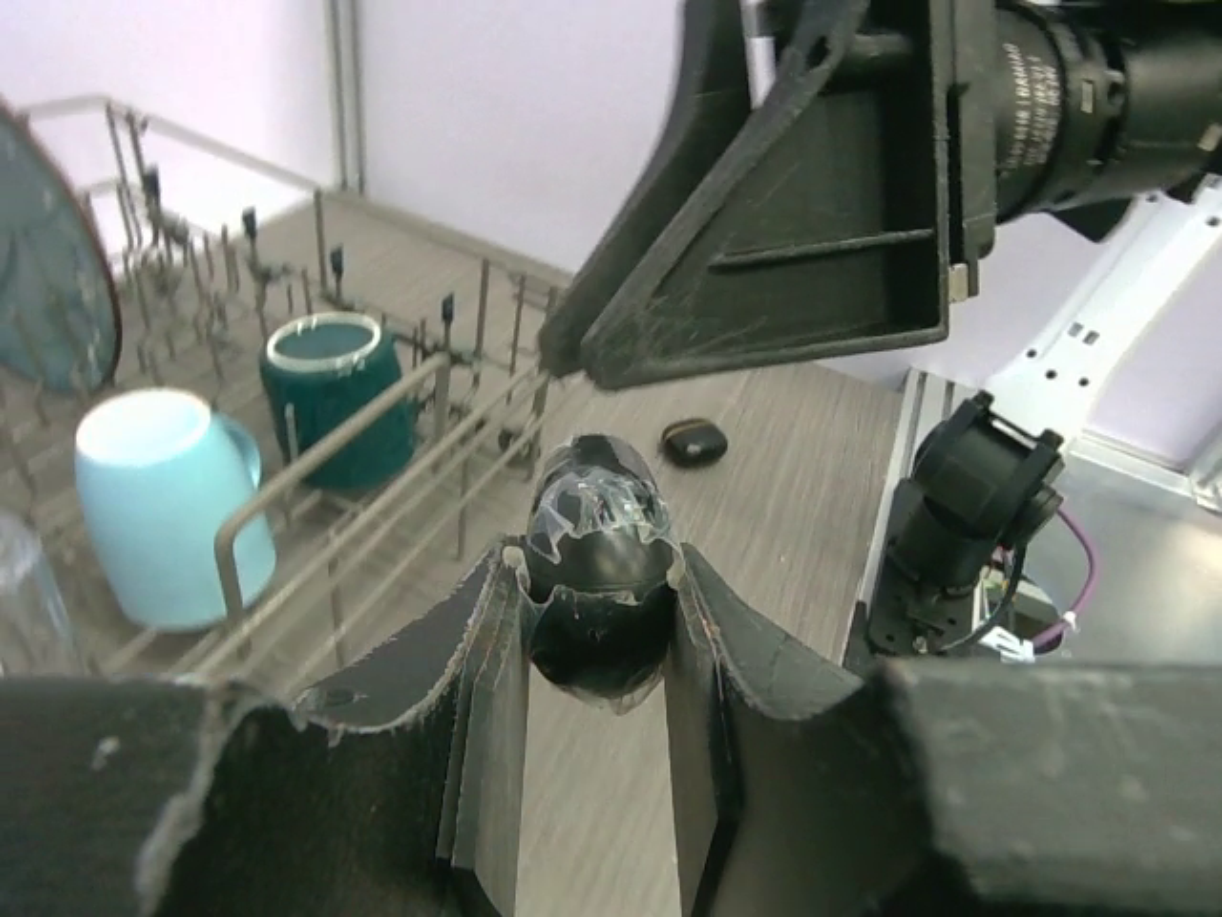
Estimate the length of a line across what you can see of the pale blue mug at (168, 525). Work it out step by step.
Actual size ≈ 12.5 cm
Opposite edges: (168, 388), (168, 631)
Size in pixels = 631 - 388 = 243 px
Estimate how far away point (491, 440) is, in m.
0.601
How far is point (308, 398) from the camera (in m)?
0.436
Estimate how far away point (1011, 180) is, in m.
0.190
